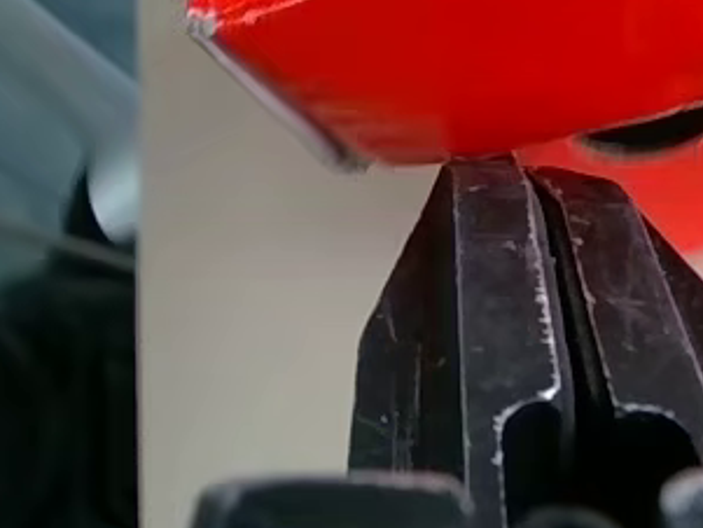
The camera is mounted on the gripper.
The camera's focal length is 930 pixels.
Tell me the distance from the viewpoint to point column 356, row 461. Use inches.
About 2.7 in.
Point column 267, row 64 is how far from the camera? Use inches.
Looks like 3.2 in.
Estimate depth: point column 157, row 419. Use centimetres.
18.3 cm, roughly.
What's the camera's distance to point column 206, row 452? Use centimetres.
Roughly 17.4 cm.
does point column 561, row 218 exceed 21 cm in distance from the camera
no
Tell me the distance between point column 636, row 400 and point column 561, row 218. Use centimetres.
2.6 cm or so.
